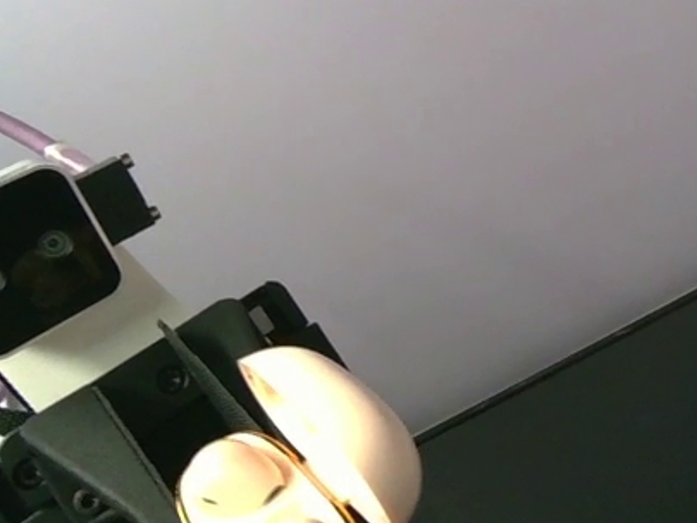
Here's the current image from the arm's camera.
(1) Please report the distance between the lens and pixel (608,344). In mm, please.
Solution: 832 millimetres from the camera.
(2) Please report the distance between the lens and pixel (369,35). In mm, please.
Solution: 698 millimetres from the camera.
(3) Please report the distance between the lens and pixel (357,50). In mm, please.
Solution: 700 millimetres from the camera.
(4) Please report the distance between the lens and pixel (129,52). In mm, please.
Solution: 657 millimetres from the camera.
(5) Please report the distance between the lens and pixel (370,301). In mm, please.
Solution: 797 millimetres from the camera.
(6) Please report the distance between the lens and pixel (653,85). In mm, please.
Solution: 793 millimetres from the camera.
